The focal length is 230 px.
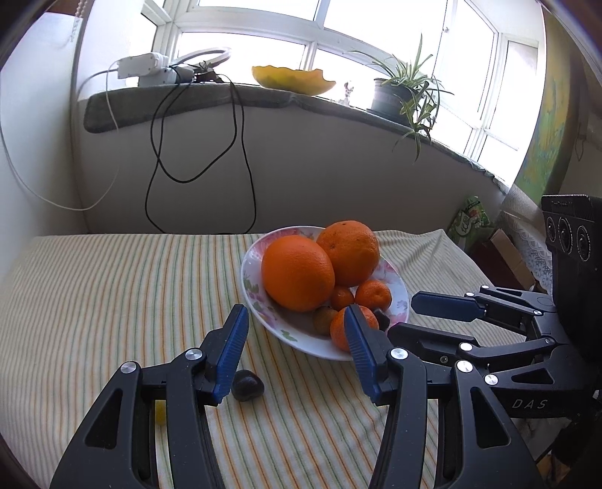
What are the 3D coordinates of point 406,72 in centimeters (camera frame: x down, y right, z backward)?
(-50.2, 31.1, -45.3)

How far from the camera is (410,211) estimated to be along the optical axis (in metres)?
0.657

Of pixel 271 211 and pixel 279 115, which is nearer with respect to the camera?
pixel 279 115

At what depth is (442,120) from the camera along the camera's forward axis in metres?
1.254

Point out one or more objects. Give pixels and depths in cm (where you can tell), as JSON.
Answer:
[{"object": "bag", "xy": [470, 222], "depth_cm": 67.5}, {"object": "potted plant", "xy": [399, 94]}, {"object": "window ledge", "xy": [263, 94]}, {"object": "small yellow-green fruit", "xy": [160, 412], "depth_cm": 10.7}, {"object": "floral plate", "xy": [251, 286], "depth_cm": 20.6}]

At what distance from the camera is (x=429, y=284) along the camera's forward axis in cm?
30.8

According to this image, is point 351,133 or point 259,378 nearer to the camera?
point 259,378

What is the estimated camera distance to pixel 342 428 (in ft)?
0.451

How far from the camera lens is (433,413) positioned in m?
0.150

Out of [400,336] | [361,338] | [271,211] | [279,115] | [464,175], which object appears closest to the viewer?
[361,338]

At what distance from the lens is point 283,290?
191mm

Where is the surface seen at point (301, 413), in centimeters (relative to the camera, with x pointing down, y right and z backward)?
(12.8, 0.4, -14.7)

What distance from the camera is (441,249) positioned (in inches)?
15.39

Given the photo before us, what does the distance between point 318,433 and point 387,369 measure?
0.116 meters

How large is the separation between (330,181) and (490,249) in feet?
2.172

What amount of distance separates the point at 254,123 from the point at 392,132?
327 millimetres

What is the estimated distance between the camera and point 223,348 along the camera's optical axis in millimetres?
81

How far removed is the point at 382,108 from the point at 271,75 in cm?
29.9
